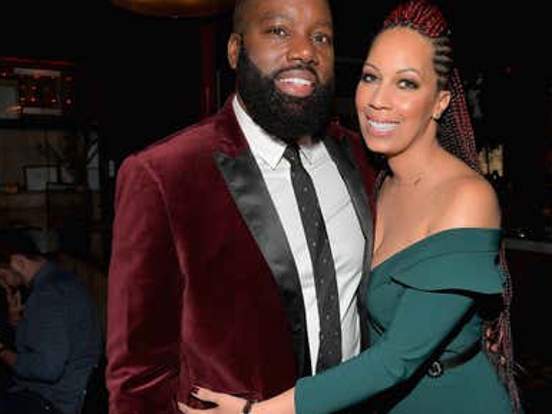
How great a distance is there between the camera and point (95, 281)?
17.8 ft

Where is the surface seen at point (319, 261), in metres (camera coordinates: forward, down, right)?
(1.44, 0.12, 0.09)

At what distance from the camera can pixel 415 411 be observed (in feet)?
5.08

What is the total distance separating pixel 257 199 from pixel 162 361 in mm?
369

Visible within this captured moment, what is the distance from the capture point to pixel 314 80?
1.49 m

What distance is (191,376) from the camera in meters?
1.39

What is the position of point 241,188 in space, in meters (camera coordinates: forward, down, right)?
(1.38, -0.04, -0.07)

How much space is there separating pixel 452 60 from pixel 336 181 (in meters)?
0.40

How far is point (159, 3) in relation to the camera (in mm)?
3900

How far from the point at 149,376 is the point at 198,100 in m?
4.65

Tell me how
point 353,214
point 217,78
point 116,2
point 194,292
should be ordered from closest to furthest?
point 194,292
point 353,214
point 116,2
point 217,78

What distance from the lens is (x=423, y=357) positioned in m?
1.39

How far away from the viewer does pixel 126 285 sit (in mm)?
1305

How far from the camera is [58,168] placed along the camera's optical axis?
9684mm

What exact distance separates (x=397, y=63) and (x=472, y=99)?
6045 mm

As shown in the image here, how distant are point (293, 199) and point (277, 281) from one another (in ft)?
0.68

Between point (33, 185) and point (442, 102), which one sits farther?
point (33, 185)

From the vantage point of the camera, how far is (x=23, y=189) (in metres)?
10.0

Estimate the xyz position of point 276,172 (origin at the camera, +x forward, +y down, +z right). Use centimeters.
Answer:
(149, -8, 0)

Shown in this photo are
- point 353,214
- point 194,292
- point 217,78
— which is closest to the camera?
point 194,292

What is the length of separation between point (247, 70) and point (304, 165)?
0.84ft

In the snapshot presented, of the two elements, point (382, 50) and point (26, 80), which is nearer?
point (382, 50)

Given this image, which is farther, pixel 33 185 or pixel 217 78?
pixel 33 185
